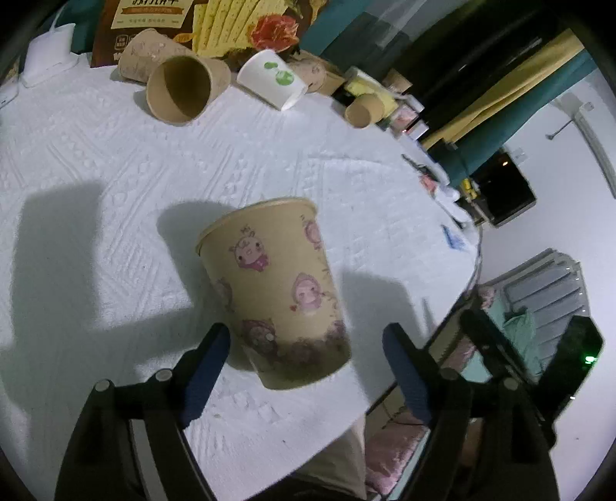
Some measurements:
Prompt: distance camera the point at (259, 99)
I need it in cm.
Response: Around 27.4 centimetres

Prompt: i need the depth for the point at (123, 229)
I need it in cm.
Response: Around 12.0 centimetres

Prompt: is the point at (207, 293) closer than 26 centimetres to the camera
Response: Yes

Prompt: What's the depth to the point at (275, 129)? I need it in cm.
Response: Around 25.7 centimetres

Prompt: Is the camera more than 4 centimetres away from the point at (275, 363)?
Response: Yes

